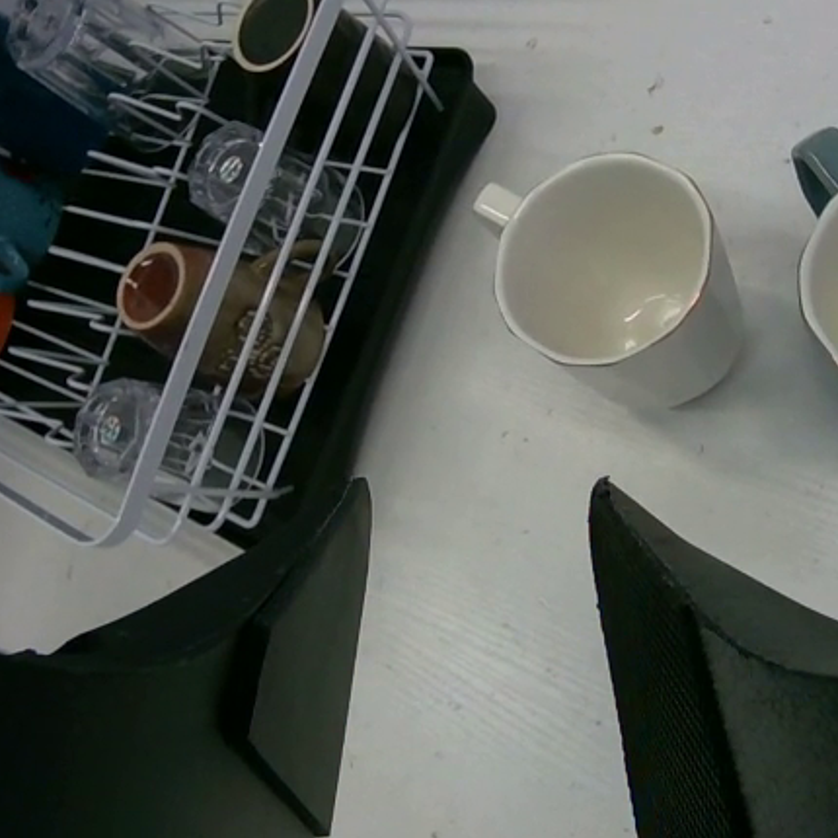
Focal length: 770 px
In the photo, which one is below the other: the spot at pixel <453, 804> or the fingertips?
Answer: The spot at pixel <453, 804> appears below the fingertips in the photo.
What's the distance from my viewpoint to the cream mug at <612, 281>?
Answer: It's 351 millimetres away.
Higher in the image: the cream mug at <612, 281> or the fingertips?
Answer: In the image, the cream mug at <612, 281> appears higher than the fingertips.
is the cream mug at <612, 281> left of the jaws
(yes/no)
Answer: no
